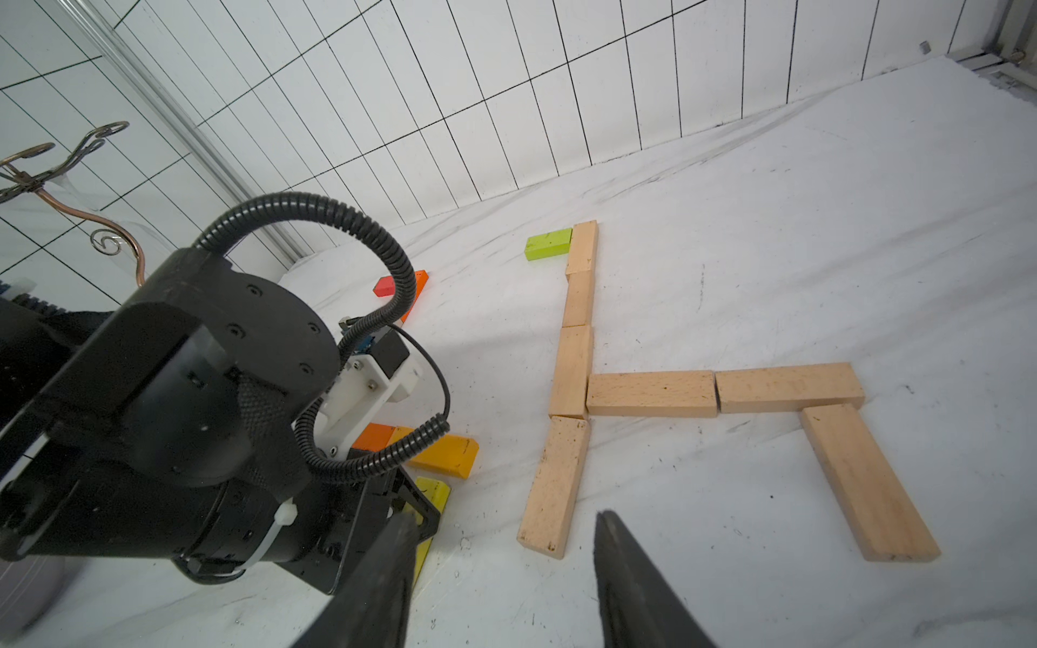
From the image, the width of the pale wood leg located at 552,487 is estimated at 3 centimeters.
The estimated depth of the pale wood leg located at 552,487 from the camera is 26 centimeters.
